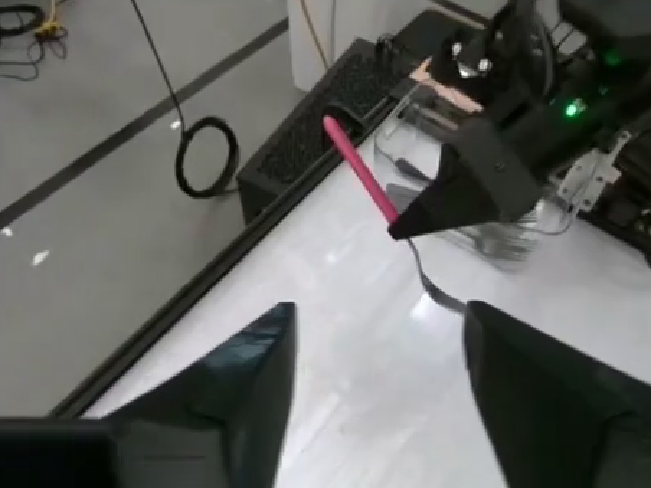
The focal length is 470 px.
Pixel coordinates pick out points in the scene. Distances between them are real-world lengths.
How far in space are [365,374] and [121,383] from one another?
0.27m

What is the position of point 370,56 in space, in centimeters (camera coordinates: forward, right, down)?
(127.6, 12.4, -51.1)

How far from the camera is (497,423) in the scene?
8.6 centimetres

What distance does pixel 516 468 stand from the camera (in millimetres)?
80

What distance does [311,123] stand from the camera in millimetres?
1126

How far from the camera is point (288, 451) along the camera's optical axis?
0.48 m

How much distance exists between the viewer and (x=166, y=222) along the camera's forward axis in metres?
1.66

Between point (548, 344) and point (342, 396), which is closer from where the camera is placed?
point (548, 344)

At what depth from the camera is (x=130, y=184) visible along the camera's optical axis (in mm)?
1751

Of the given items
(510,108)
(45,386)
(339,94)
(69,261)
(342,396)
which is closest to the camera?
(510,108)

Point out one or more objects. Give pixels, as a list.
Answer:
- pink-handled fork (359,174)

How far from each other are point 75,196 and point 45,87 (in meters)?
0.67

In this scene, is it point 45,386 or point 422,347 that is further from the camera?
point 45,386

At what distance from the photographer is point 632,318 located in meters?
0.57

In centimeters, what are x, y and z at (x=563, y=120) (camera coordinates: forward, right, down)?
(26.4, 13.6, -7.1)

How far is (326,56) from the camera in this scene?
6.053 ft

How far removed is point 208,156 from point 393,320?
138.5 cm

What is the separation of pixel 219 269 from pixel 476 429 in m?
0.35
